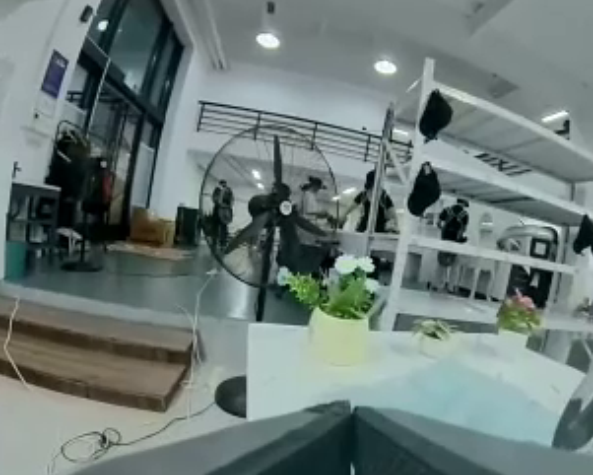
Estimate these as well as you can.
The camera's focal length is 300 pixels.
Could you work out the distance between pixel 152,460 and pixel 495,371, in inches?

Approximately 24.0 inches.

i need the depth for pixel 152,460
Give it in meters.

Approximately 0.068 meters.

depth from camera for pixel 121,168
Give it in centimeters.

Approximately 502.6 centimeters.

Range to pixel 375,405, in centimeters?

Approximately 33.9 centimeters.

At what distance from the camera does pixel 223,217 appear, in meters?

Approximately 1.323 meters.

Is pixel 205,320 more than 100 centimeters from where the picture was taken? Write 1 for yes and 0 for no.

1

